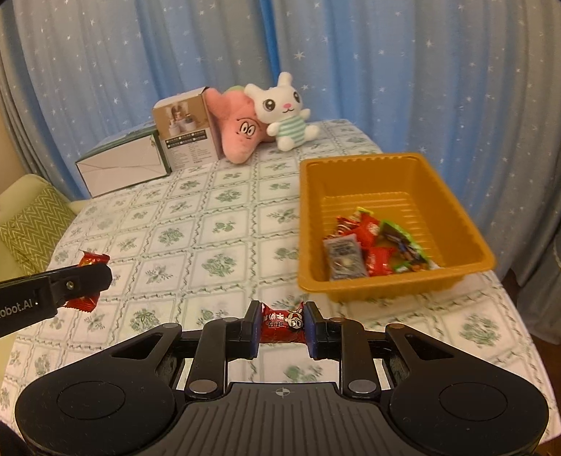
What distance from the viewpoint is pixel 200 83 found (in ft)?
2.66

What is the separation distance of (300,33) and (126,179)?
2.057 feet

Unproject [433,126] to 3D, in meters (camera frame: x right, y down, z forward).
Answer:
(0.501, -0.340, 0.752)

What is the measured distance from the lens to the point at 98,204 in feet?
2.03

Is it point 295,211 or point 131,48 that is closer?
point 295,211

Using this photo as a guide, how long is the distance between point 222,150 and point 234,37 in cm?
35.3

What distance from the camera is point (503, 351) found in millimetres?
197

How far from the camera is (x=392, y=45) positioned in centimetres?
64.0

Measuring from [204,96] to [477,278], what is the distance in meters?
0.65

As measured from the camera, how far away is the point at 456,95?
66.4 centimetres

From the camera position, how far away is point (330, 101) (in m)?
0.76

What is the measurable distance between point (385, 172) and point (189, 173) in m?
0.45

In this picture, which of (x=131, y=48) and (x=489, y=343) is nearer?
(x=489, y=343)

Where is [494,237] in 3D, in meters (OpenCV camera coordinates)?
(0.949, 0.025, 0.937)

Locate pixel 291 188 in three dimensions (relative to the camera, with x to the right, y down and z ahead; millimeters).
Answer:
(20, -73, 499)

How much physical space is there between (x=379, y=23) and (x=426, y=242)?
69.0cm

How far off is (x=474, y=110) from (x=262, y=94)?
0.72 meters

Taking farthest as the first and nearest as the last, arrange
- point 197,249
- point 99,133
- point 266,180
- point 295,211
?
1. point 99,133
2. point 266,180
3. point 295,211
4. point 197,249

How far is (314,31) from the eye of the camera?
0.62 metres

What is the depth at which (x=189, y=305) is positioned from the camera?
330 mm

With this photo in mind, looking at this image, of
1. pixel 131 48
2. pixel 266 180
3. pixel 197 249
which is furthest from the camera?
pixel 131 48

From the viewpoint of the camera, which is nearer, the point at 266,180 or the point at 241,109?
the point at 266,180

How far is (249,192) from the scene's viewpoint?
1.667ft
